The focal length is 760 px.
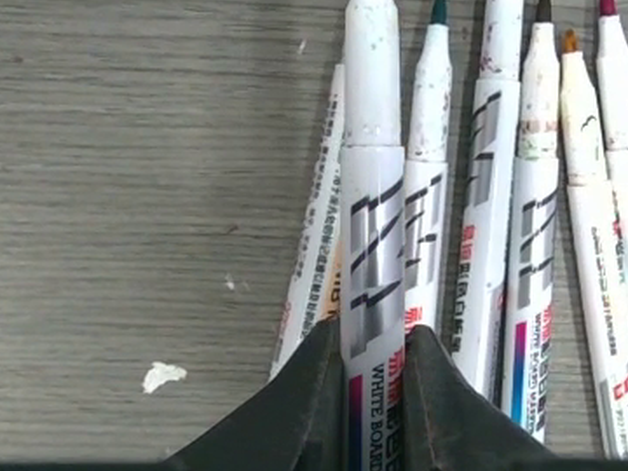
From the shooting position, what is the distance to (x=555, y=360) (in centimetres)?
17.8

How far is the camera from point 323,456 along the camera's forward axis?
93mm

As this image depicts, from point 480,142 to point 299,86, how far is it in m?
0.04

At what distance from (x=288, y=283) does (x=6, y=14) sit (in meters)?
0.08

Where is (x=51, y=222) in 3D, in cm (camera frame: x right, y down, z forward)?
(-5.8, -0.3, 17.4)

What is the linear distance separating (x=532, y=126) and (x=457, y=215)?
0.03 meters

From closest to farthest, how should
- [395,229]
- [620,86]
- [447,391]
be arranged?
[447,391] < [395,229] < [620,86]

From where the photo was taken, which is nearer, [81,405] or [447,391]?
[447,391]

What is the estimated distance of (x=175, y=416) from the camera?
0.592 ft

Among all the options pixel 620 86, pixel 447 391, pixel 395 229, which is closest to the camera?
pixel 447 391

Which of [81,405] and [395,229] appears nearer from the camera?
[395,229]

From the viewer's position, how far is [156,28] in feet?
0.55

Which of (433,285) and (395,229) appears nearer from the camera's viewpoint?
(395,229)

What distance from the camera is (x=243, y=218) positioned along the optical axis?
0.17m

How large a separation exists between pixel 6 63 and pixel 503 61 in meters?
0.11

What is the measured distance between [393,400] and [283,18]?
0.296 ft

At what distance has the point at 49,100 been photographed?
0.17m

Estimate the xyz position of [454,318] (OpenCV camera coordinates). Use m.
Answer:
(0.033, 0.019, 0.172)

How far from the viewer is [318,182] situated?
6.40 inches

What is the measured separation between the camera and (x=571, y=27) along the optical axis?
0.546 ft

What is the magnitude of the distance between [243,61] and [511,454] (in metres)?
0.11

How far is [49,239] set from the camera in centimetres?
17.5

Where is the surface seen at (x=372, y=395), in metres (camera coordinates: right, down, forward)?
(0.009, 0.025, 0.118)
